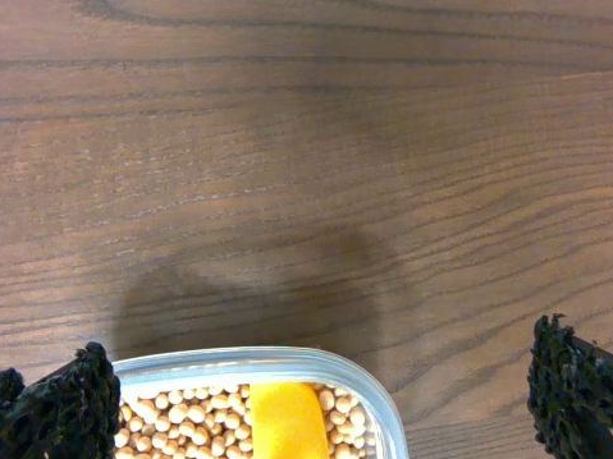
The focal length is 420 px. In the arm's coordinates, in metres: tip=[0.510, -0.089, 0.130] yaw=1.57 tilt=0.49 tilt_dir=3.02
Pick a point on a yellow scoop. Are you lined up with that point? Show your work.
Yellow scoop: pixel (287, 416)
Going straight down, the gripper lands at: (295, 304)
Error right in the picture ≈ -0.004 m
Error up in the picture ≈ -0.038 m
Picture right, in the arm's axes = (cos(yaw), sin(yaw)) = (cos(1.57), sin(1.57)) = (0.001, 1.000)
Picture up, in the arm's axes = (-sin(yaw), cos(yaw)) = (-1.000, 0.001)
Move = error right * picture right + error up * picture up = -0.004 * (0.001, 1.000) + (-0.038) * (-1.000, 0.001) = (0.038, -0.004) m
New position = tip + move = (0.510, -0.089) + (0.038, -0.004) = (0.548, -0.093) m
Distance to move = sqrt(0.038^2 + (-0.004)^2) = 0.038 m
Lined up (within 0.02 m)? 0.038 >= 0.02, so no
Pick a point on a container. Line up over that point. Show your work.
Container: pixel (151, 375)
Going straight down, the gripper lands at: (295, 304)
Error right in the picture ≈ -0.057 m
Error up in the picture ≈ -0.019 m
Picture right, in the arm's axes = (cos(yaw), sin(yaw)) = (cos(1.57), sin(1.57)) = (0.001, 1.000)
Picture up, in the arm's axes = (-sin(yaw), cos(yaw)) = (-1.000, 0.001)
Move = error right * picture right + error up * picture up = -0.057 * (0.001, 1.000) + (-0.019) * (-1.000, 0.001) = (0.019, -0.057) m
New position = tip + move = (0.510, -0.089) + (0.019, -0.057) = (0.529, -0.146) m
Distance to move = sqrt(0.019^2 + (-0.057)^2) = 0.060 m
Lined up before moving (within 0.02 m)? 0.060 >= 0.02, so no
